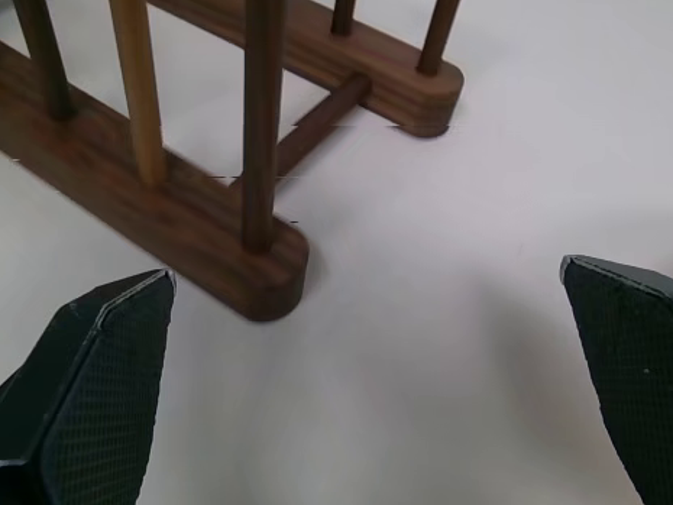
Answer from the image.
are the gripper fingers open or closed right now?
Open, spread wide apart
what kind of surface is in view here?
It's a plain, smooth white surface with some soft shadows on it.
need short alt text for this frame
Wooden rack on white surface between gripper fingers
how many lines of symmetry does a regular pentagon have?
A regular pentagon has five lines of symmetry.
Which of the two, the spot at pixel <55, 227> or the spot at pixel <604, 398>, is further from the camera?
spot at pixel <55, 227>
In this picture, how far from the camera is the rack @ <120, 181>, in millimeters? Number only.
159
